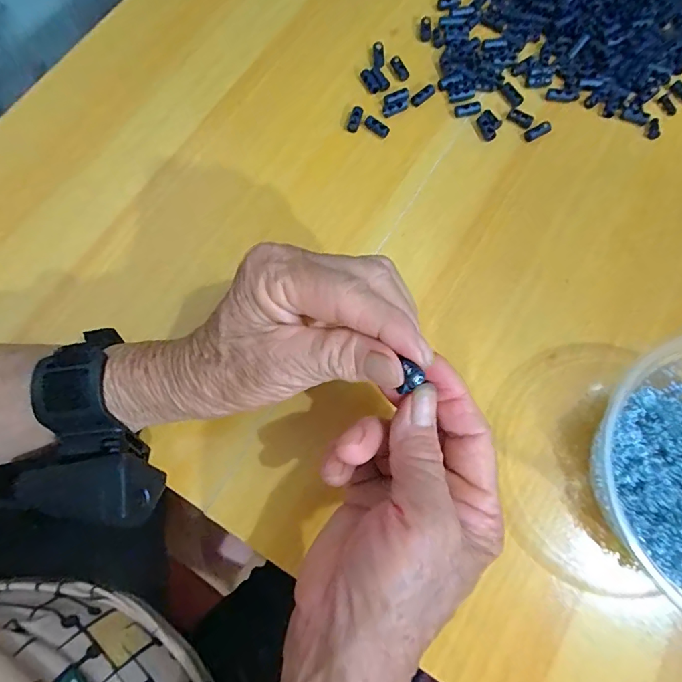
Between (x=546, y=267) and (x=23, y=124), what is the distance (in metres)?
0.39

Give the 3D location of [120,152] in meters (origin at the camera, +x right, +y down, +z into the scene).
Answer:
(-0.162, -0.138, 0.332)

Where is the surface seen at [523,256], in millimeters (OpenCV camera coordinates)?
(120, -56, 299)

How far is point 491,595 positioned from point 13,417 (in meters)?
0.26

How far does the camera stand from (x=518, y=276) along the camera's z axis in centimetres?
29.5

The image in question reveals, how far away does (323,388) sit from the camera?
10.82 inches

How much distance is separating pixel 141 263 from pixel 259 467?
158 millimetres

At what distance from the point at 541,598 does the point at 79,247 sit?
0.35 metres

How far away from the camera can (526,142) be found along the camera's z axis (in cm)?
32.5

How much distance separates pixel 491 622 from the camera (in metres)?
0.24

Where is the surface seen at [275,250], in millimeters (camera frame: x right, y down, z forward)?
(-29, -39, 197)

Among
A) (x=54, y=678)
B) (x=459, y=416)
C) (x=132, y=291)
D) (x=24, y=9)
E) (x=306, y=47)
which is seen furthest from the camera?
(x=24, y=9)

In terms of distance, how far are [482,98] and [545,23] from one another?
0.275 feet

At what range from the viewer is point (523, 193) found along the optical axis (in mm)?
314

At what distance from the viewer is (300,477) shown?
0.26m

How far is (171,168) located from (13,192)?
0.11 meters

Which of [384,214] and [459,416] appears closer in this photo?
[459,416]

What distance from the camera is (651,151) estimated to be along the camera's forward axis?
12.65 inches

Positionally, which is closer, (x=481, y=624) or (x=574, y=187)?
(x=481, y=624)

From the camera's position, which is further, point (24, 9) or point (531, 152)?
point (24, 9)

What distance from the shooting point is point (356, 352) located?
183mm

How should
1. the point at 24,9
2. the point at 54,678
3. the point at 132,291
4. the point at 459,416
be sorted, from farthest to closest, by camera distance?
the point at 24,9, the point at 132,291, the point at 54,678, the point at 459,416

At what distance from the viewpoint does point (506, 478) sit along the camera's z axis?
0.851 feet
